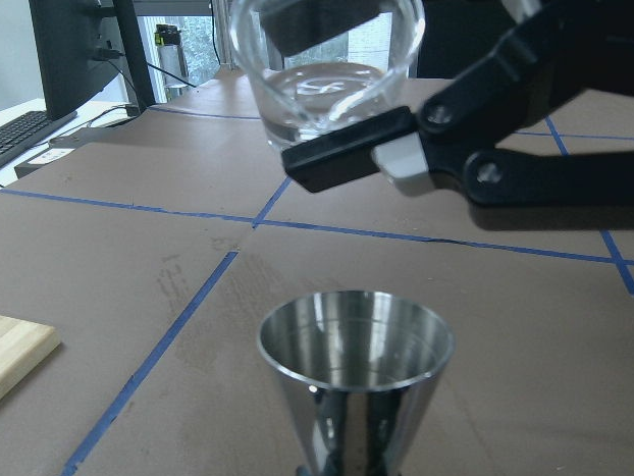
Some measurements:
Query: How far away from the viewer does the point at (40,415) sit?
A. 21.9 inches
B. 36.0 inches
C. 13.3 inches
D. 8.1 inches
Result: C
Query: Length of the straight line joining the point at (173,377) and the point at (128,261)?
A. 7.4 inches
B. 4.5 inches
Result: A
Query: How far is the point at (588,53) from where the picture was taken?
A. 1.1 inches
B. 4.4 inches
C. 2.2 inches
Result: B
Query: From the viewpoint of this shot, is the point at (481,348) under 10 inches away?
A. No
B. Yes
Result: A
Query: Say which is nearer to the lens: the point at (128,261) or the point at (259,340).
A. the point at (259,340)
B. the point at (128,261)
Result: A
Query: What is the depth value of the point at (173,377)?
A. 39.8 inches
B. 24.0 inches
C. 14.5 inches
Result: C
